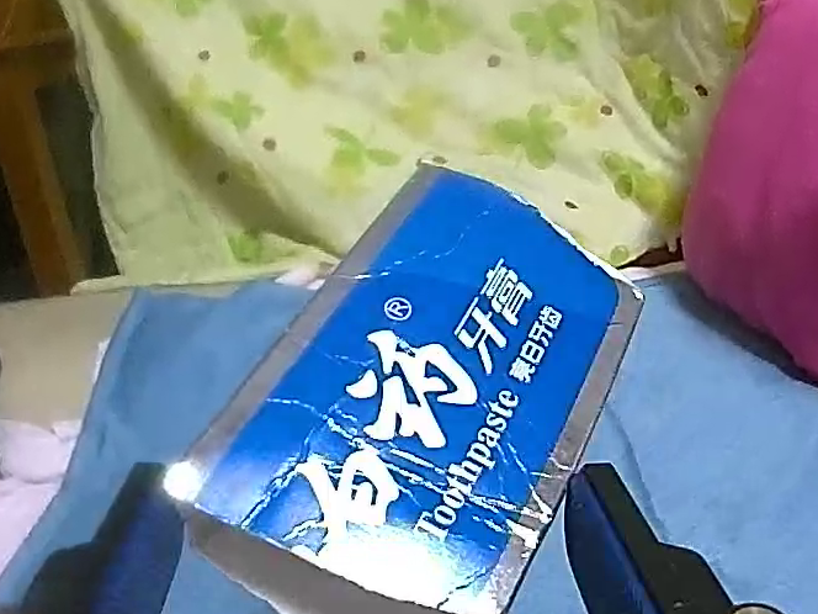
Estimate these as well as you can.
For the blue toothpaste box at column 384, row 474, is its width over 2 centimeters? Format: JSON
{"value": true}
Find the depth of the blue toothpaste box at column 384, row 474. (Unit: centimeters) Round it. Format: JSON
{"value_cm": 11}
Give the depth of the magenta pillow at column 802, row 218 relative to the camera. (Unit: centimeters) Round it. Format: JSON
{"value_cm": 57}
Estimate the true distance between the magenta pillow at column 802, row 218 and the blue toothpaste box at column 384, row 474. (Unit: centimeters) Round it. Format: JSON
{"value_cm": 59}
